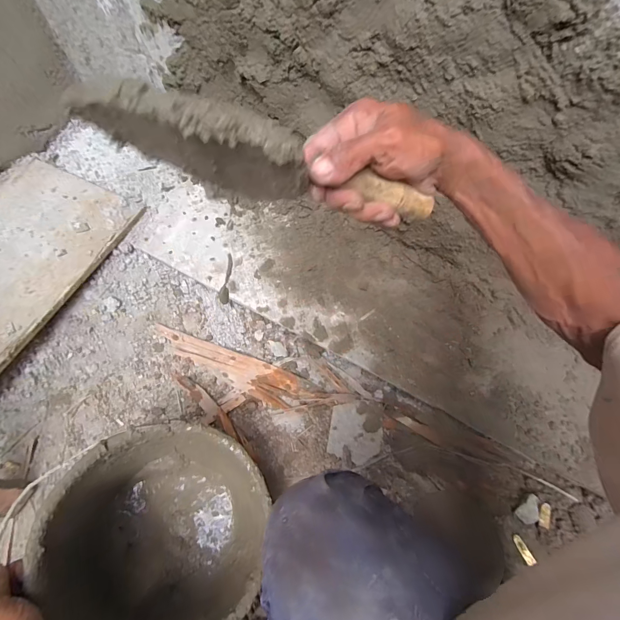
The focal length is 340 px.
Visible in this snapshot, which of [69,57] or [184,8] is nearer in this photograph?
[184,8]

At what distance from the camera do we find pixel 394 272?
0.770 m

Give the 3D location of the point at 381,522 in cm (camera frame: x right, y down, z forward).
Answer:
(6.0, 17.6, 28.4)

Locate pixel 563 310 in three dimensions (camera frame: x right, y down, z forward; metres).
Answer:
(0.240, 0.000, 0.322)

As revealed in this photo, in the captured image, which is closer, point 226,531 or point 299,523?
point 299,523

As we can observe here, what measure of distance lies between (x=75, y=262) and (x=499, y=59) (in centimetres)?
83.7

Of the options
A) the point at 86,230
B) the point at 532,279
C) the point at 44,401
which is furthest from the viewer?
the point at 86,230

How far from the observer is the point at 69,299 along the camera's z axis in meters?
0.752

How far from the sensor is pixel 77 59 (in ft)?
2.806

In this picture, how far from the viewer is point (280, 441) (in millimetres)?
692

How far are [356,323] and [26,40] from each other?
973 millimetres

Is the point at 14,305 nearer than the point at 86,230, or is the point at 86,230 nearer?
the point at 14,305

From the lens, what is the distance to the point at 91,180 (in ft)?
2.833

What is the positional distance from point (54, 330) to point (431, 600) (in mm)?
818

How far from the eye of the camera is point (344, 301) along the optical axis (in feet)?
2.442

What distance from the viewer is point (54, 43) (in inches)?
32.11

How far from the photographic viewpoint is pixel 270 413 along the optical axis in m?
0.703

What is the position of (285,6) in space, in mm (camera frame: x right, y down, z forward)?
(-36, -438, 492)

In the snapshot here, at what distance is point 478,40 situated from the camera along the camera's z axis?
1.396 feet

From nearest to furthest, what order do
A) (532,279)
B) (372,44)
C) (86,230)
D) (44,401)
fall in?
(532,279), (372,44), (44,401), (86,230)

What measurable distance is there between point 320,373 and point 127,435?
1.233ft

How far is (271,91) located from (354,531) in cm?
66.7

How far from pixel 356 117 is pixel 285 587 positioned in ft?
1.194
